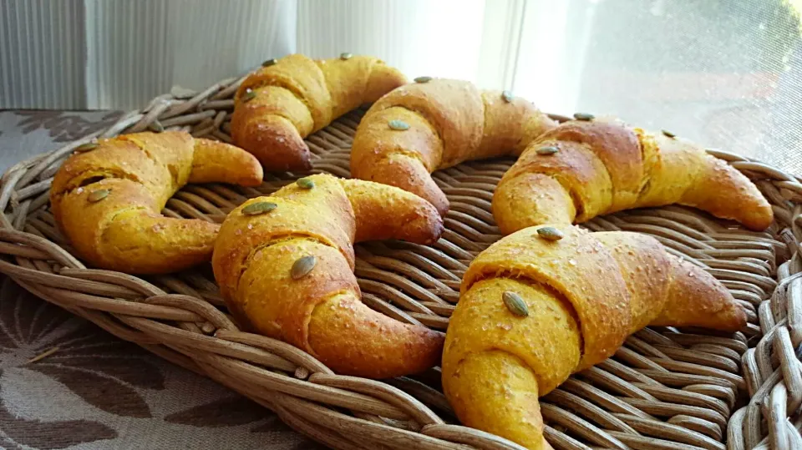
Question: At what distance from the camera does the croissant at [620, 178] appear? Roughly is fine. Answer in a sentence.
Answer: That's 54cm.

